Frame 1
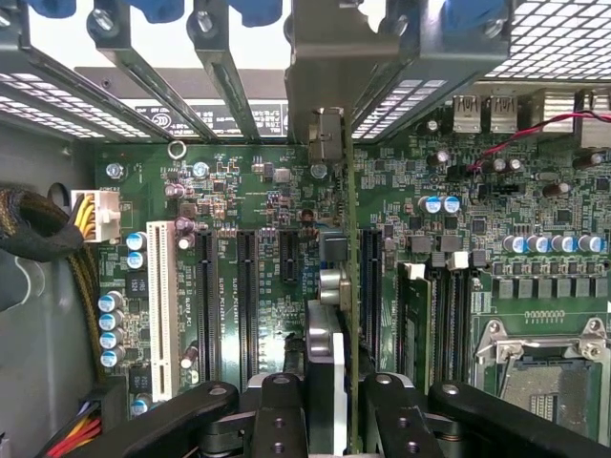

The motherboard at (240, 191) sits 186 millimetres from the camera.
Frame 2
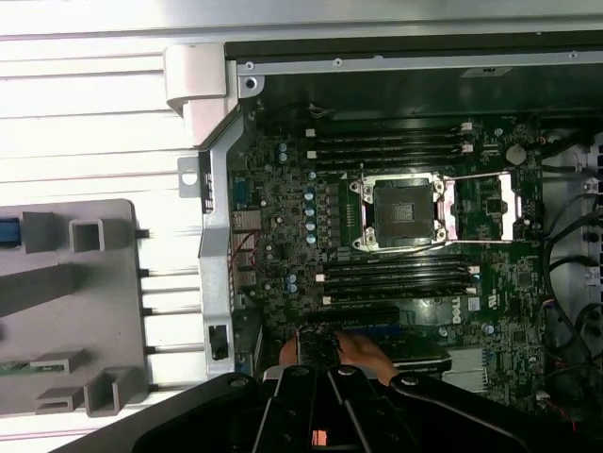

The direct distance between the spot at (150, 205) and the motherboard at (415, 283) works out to 274 millimetres.
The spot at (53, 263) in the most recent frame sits 364 millimetres from the camera.
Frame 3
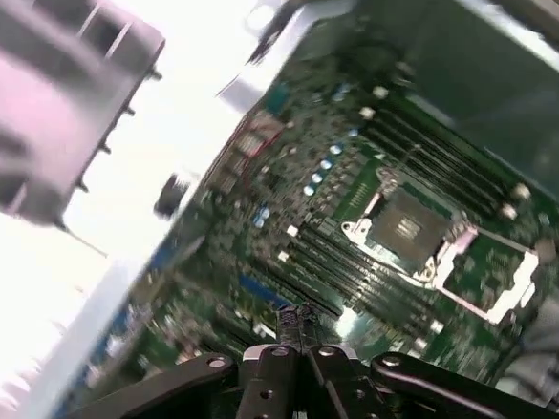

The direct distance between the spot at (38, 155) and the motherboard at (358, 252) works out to 291 millimetres.
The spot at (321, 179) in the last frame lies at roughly 320 millimetres from the camera.
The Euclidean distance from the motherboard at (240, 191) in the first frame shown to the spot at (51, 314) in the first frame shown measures 99 millimetres.
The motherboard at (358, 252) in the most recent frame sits 324 millimetres from the camera.
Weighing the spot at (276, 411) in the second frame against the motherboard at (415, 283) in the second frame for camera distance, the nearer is the spot at (276, 411) in the second frame.
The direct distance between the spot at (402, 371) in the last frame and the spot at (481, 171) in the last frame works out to 279 millimetres.
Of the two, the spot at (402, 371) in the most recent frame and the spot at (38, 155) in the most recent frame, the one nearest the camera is the spot at (402, 371) in the most recent frame.
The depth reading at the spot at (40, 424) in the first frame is 153 millimetres.
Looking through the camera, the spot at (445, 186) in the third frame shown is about 323 millimetres away.
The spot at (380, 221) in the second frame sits 358 millimetres from the camera.
